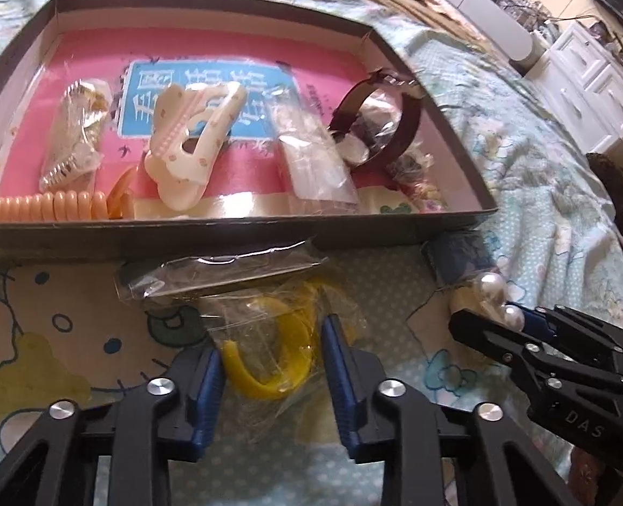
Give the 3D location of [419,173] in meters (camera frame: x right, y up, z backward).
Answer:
(0.069, 0.049, -0.198)

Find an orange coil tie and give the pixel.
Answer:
[46,205]

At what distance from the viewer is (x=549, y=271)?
25.5cm

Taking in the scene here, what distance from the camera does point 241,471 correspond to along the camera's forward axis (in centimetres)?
10.6

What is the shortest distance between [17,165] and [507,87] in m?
0.71

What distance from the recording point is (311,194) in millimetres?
158

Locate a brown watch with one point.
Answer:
(389, 118)

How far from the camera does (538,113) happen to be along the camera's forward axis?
503 millimetres

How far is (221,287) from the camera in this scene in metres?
0.11

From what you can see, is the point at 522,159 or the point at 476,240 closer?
the point at 476,240

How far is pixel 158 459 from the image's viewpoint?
5.5cm

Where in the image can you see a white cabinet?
[599, 86]

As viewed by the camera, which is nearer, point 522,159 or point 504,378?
point 504,378

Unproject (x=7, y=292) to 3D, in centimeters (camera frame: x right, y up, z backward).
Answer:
(-12.8, -1.8, -9.7)

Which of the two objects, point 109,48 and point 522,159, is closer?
point 109,48

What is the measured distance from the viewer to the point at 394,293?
17.8 centimetres

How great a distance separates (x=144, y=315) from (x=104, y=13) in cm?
25.0

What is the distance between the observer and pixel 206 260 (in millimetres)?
110

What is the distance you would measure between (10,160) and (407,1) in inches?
30.16

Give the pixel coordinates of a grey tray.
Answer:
(211, 239)

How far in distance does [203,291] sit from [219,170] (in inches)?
3.21
